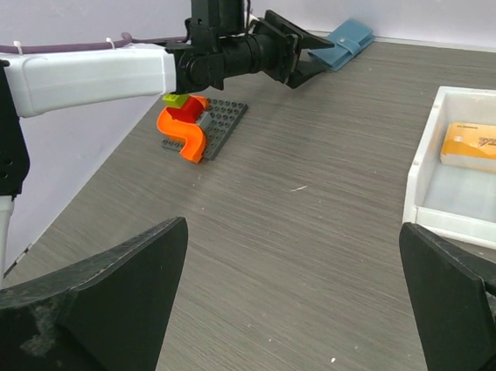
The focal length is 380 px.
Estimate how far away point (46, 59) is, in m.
0.36
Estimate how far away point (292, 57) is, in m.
0.58
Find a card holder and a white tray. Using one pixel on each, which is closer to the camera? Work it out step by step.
Card holder: at (352, 37), depth ≈ 67.9 cm
White tray: at (465, 202), depth ≈ 46.2 cm
Depths: 46.2 < 67.9
Closer to the camera: white tray
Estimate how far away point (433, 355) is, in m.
0.11
